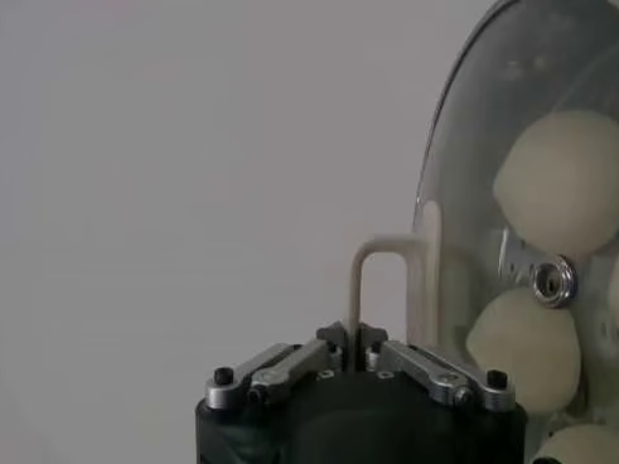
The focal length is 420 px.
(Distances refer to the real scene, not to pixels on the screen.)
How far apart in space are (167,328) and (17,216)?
0.230 metres

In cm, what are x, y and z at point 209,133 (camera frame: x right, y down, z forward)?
(-12.2, -12.2, 51.6)

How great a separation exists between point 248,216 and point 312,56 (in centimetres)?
21.5

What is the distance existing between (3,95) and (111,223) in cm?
20.8

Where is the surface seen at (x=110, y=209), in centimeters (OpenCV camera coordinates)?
(-24.2, -2.7, 51.4)

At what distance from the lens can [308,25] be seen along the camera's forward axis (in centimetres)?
52.0

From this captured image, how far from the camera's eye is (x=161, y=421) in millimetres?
503

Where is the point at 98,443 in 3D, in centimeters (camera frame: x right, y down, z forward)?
(-25.3, 25.4, 50.4)

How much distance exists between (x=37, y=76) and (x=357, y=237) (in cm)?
44.1

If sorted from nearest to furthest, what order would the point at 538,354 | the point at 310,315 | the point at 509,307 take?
the point at 538,354 < the point at 509,307 < the point at 310,315

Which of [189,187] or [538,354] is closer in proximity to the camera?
[538,354]

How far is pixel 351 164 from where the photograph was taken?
515mm

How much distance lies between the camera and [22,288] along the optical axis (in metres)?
0.515

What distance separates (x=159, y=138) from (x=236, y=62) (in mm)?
133

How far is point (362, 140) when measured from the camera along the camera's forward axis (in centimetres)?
51.6

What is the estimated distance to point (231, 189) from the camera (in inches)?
20.23

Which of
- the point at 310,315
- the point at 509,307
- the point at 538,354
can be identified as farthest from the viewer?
the point at 310,315

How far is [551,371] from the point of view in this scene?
218 mm

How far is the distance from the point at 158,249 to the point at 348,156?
10.20 inches

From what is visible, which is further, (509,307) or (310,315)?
(310,315)

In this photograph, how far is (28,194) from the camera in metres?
0.517

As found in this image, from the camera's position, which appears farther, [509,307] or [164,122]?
[164,122]

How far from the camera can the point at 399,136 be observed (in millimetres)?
517
